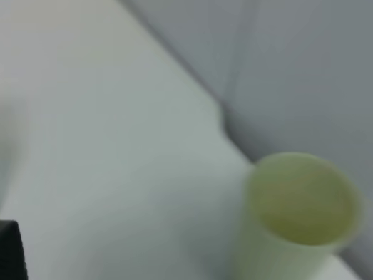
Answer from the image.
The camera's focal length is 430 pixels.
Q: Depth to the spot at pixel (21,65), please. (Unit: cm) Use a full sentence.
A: In camera coordinates, the spot at pixel (21,65) has a depth of 51.6cm.
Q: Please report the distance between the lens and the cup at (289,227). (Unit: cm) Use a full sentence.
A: As far as I can tell, the cup at (289,227) is 31.1cm from the camera.
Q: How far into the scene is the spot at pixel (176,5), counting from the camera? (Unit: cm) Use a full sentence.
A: From where the picture was taken, the spot at pixel (176,5) is about 50.7cm away.
